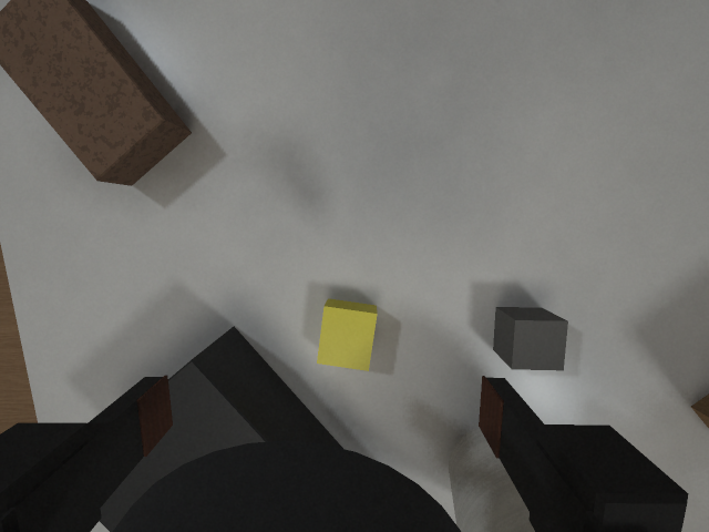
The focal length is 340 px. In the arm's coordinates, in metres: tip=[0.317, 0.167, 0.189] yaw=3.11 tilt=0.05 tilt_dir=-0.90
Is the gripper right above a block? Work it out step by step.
Block: at (347, 334)
Spot straight below the gripper: (344, 316)
Error right in the picture: about 0.001 m
Error up in the picture: about -0.010 m
Picture right, in the arm's axes = (cos(yaw), sin(yaw)) = (cos(3.11), sin(3.11)) = (-1.000, 0.032)
Picture up, in the arm's axes = (-sin(yaw), cos(yaw)) = (-0.032, -1.000)
Move = error right * picture right + error up * picture up = 0.001 * (-1.000, 0.032) + (-0.010) * (-0.032, -1.000) = (-0.001, 0.010) m
Target = tip + move = (0.317, 0.167) + (-0.001, 0.010) = (0.316, 0.177) m
Length of the move = sqrt((-0.001)^2 + 0.010^2) = 0.010 m
Lined up (within 0.02 m)? 0.010 < 0.02, so yes
